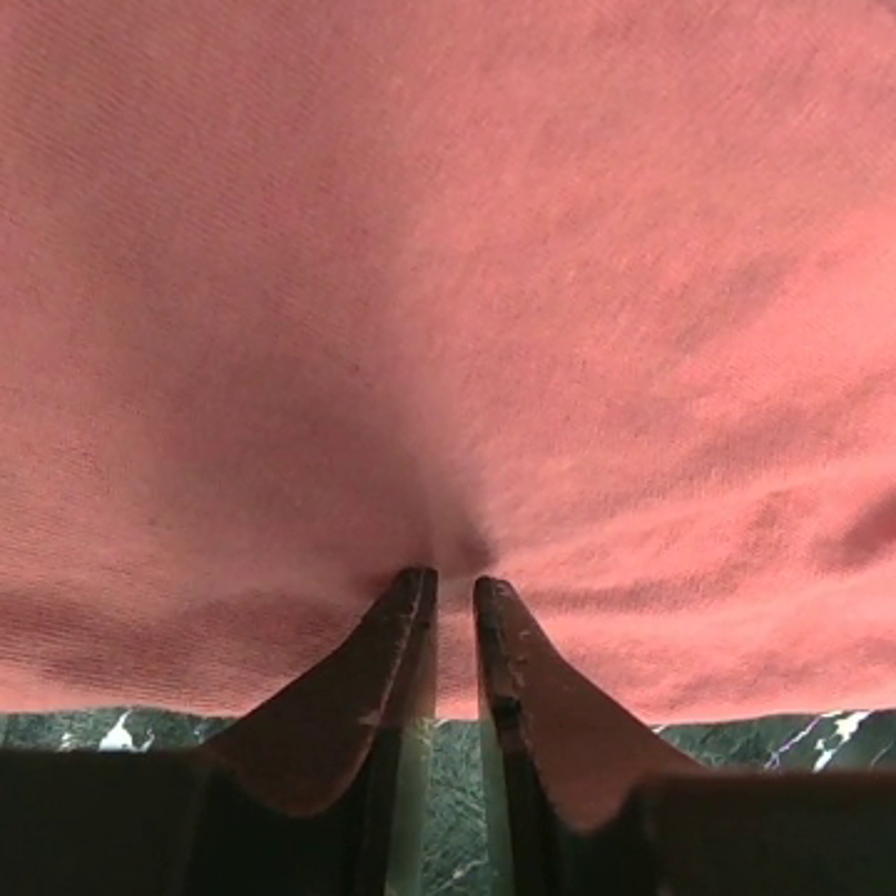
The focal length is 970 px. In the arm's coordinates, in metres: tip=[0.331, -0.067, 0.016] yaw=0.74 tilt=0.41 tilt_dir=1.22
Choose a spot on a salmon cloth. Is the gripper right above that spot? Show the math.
Salmon cloth: at (464, 237)
Spot straight below the gripper: (450, 593)
Offset right in the image ≈ 0.002 m
Offset up in the image ≈ 0.057 m
Image right, in the arm's axes = (cos(yaw), sin(yaw)) = (cos(0.74), sin(0.74)) = (0.738, 0.674)
Image up, in the arm's axes = (-sin(yaw), cos(yaw)) = (-0.674, 0.738)
Move = offset right · image right + offset up · image up = 0.002 · (0.738, 0.674) + 0.057 · (-0.674, 0.738) = (-0.037, 0.043) m
Goal = tip + move = (0.331, -0.067) + (-0.037, 0.043) = (0.294, -0.024) m
Distance to move = √((-0.037)² + 0.043²) = 0.057 m
Lined up (within 0.02 m)? 0.057 ≥ 0.02, so no
